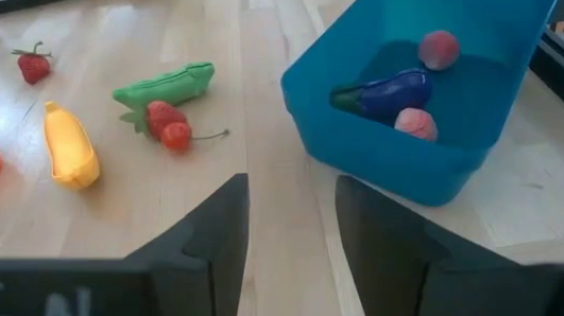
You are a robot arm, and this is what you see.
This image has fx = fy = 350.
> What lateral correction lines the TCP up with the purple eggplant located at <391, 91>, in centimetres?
My estimate is 8.9 centimetres to the right.
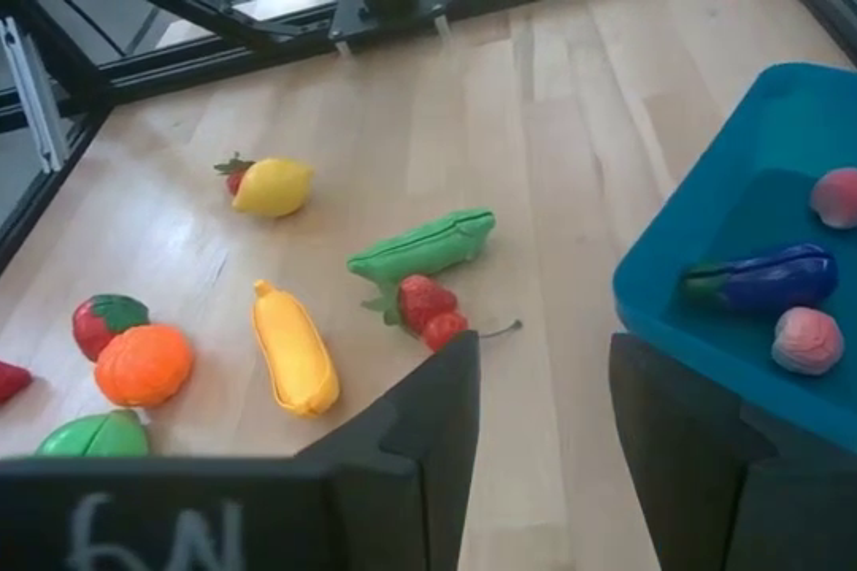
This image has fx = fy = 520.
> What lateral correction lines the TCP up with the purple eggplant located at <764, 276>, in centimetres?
My estimate is 12.2 centimetres to the right.
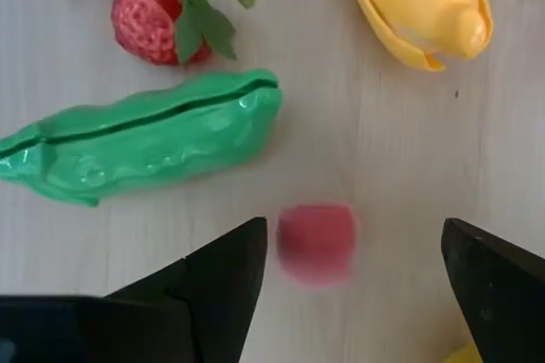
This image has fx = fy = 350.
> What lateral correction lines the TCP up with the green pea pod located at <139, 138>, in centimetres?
My estimate is 6.1 centimetres to the left.
